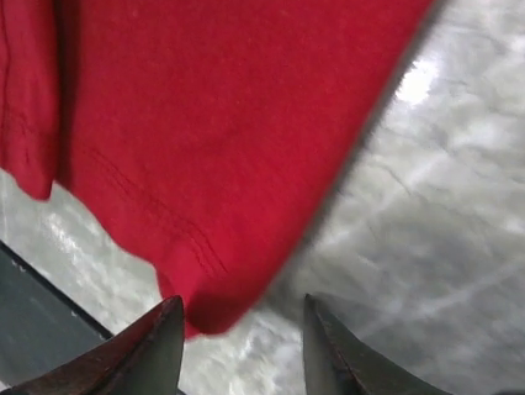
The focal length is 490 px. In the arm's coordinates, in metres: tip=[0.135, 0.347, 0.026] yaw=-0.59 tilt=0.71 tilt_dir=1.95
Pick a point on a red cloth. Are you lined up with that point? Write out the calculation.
Red cloth: pixel (195, 93)
Spot straight below the gripper: (254, 300)
Gap right in the picture ~ -0.021 m
Gap up in the picture ~ 0.062 m
Picture right, in the arm's axes = (cos(yaw), sin(yaw)) = (cos(-0.59), sin(-0.59)) = (0.831, -0.556)
Picture up, in the arm's axes = (-sin(yaw), cos(yaw)) = (0.556, 0.831)
Move = gap right * picture right + gap up * picture up = -0.021 * (0.831, -0.556) + 0.062 * (0.556, 0.831) = (0.017, 0.063) m
Goal = tip + move = (0.135, 0.347) + (0.017, 0.063) = (0.152, 0.410) m
Length of the move = sqrt(0.017**2 + 0.063**2) = 0.065 m
Lined up (within 0.02 m)? 0.065 >= 0.02, so no
